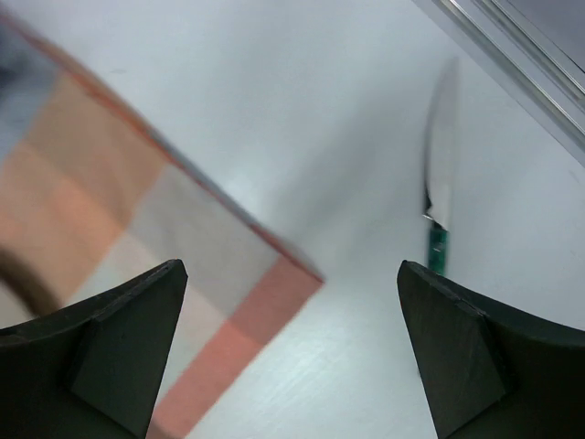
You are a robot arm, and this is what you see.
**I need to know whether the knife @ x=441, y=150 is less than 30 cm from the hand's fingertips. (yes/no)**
Yes.

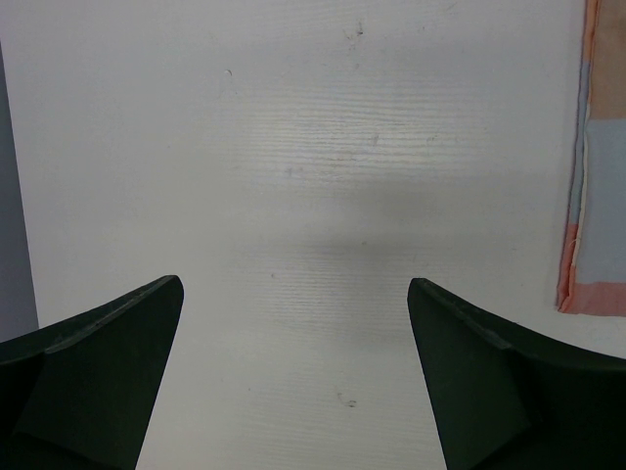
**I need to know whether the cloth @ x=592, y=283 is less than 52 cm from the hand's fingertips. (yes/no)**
Yes.

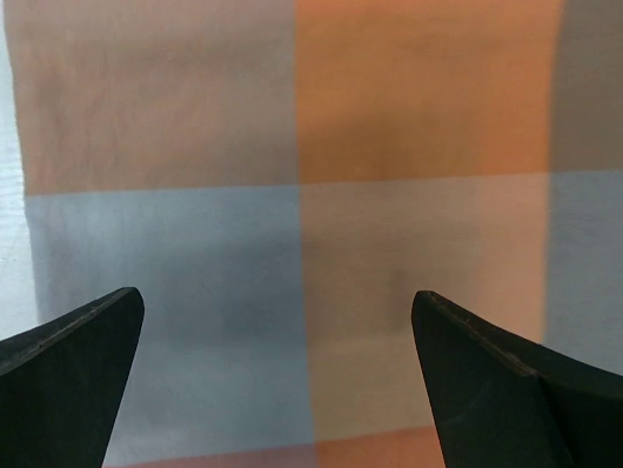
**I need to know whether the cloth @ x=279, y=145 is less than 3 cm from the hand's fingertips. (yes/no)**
No.

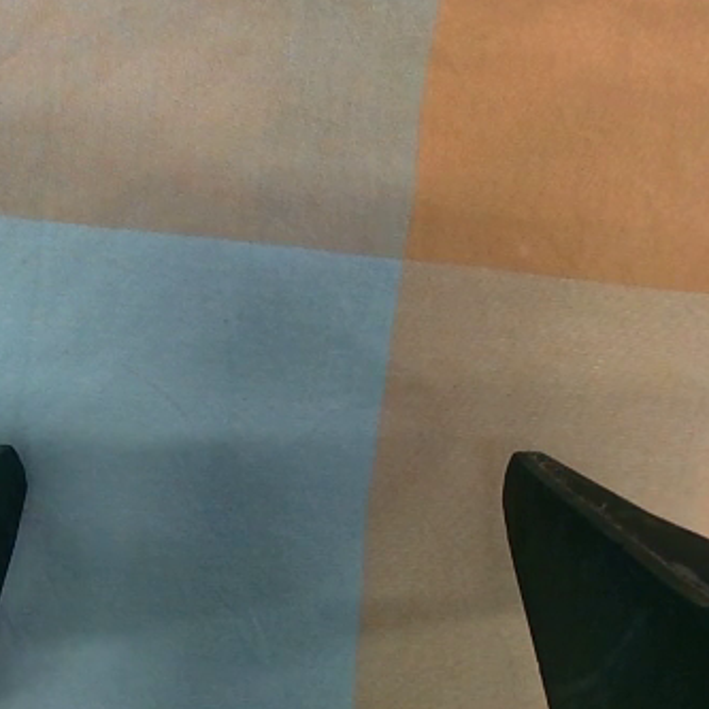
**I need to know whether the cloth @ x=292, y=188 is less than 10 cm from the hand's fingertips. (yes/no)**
Yes.

